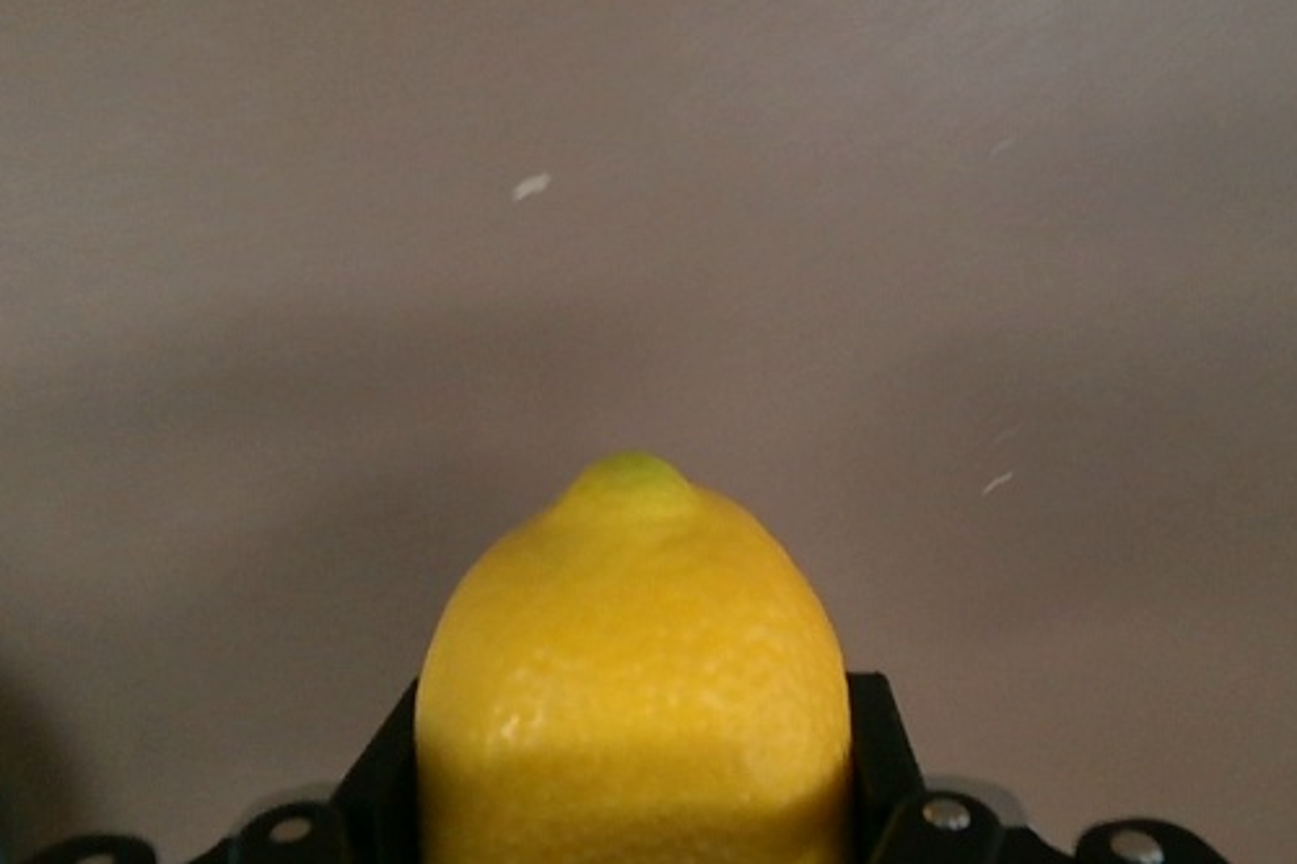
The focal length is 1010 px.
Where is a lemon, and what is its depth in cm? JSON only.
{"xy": [636, 738], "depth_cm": 11.3}
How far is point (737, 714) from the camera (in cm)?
11.6
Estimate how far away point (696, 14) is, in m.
0.267
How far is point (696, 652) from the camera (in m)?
0.118
